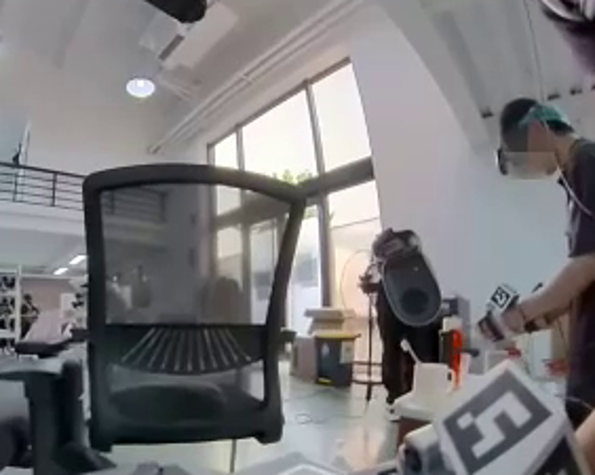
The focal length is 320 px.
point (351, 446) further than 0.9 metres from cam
yes
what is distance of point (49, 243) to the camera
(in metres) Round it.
4.07 metres
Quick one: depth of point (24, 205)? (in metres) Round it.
3.65 metres
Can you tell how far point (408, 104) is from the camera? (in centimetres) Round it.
382 centimetres
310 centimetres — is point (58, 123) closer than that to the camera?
no
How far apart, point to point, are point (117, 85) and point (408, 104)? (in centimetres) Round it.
456 centimetres
